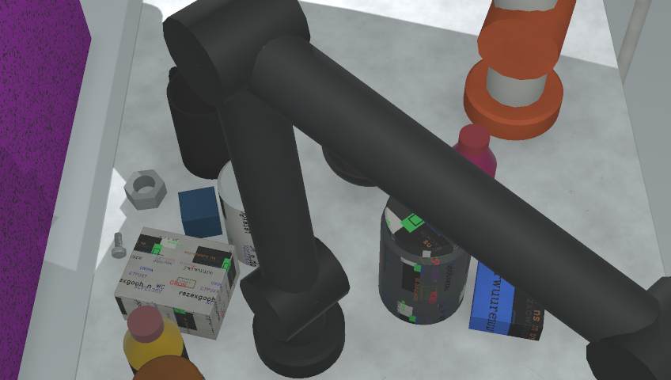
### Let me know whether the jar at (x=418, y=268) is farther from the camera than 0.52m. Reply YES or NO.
YES.

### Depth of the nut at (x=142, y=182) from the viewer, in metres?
Around 1.06m.

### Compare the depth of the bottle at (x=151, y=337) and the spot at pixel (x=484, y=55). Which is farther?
The spot at pixel (x=484, y=55), by depth.

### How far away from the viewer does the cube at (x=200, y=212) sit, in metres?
Estimated at 1.00m.

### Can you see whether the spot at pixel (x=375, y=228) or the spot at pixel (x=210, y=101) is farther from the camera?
The spot at pixel (x=375, y=228) sits farther back.

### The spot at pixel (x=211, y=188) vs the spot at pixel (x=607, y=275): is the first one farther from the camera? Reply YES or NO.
YES.

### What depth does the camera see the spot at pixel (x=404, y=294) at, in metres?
Maybe 0.92m.

